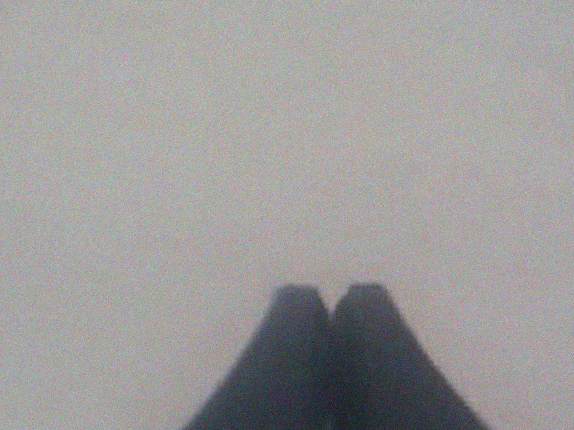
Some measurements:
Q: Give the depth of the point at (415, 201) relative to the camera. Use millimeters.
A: approx. 428 mm
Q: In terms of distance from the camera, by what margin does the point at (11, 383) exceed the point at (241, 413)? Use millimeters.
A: approx. 245 mm
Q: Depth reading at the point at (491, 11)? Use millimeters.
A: approx. 563 mm
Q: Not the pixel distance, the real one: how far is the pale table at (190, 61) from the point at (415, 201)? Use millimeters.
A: approx. 128 mm
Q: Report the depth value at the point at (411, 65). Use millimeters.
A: approx. 507 mm
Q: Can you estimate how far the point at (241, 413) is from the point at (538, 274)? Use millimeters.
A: approx. 333 mm
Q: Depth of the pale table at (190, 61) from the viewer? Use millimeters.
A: approx. 482 mm
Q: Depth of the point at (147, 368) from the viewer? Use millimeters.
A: approx. 345 mm
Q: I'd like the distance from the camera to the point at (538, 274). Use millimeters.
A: approx. 407 mm
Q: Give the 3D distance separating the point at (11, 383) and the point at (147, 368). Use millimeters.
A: approx. 41 mm
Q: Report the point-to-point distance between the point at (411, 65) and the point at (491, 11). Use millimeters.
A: approx. 84 mm
